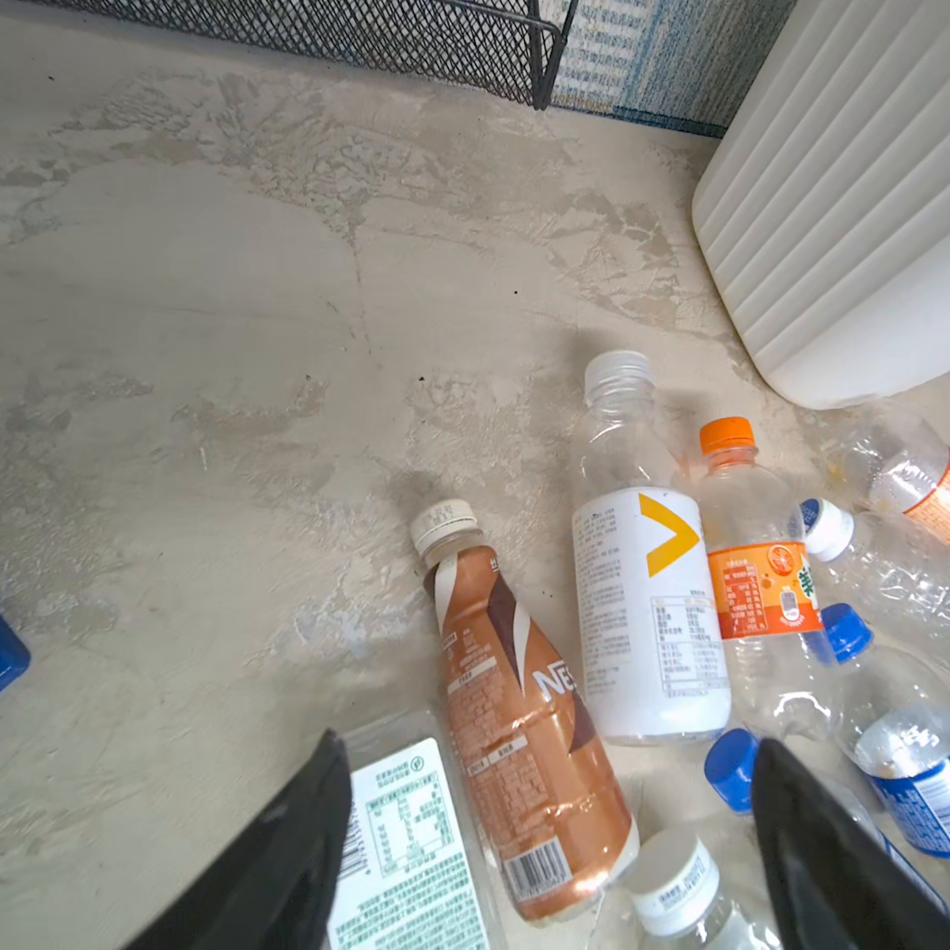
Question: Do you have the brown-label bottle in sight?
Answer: Yep.

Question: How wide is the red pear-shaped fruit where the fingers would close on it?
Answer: Can't see any red pear-shaped fruit.

